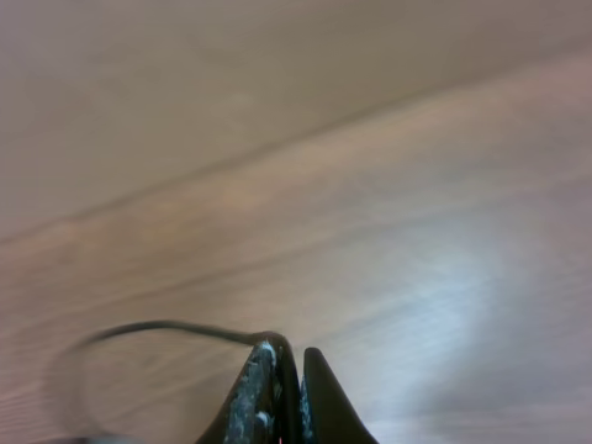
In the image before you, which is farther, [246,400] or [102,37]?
[102,37]

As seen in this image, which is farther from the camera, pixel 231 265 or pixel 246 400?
pixel 231 265

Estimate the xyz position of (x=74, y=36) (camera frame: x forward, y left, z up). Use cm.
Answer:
(37.8, 21.1, 17.7)

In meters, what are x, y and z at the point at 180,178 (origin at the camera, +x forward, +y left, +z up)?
(0.611, 0.176, 0.067)

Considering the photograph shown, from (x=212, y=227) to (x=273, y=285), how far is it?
0.444 feet

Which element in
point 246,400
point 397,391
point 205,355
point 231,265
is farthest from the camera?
point 231,265

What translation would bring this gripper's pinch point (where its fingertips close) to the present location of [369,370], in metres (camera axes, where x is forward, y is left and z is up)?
(0.350, -0.081, -0.131)

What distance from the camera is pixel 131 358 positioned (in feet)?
1.828

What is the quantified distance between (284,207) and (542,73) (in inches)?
14.57

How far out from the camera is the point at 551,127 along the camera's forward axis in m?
0.469

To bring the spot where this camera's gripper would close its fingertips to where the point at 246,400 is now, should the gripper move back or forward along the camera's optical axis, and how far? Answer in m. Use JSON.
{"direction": "back", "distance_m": 0.027}

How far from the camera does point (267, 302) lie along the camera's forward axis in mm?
517

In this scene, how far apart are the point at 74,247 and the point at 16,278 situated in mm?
130

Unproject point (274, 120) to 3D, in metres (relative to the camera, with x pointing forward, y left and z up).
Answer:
(0.523, 0.028, 0.133)

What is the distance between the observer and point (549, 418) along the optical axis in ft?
1.229

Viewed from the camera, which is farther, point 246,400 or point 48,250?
point 48,250

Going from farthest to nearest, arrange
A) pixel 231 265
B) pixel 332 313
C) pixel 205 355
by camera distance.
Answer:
pixel 231 265
pixel 205 355
pixel 332 313

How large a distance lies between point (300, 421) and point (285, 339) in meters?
0.429

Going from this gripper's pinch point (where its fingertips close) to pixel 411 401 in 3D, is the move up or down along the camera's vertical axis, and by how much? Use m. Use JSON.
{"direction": "down", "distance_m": 0.155}

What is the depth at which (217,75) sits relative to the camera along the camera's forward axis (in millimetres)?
445

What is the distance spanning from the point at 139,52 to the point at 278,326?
345 millimetres

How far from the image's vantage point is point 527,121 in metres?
0.482

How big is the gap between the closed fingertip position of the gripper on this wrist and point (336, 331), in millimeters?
392

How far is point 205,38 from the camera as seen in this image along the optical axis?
15.71 inches

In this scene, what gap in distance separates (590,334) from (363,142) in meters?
0.336

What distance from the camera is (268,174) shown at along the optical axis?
586 millimetres

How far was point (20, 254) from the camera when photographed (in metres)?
0.715
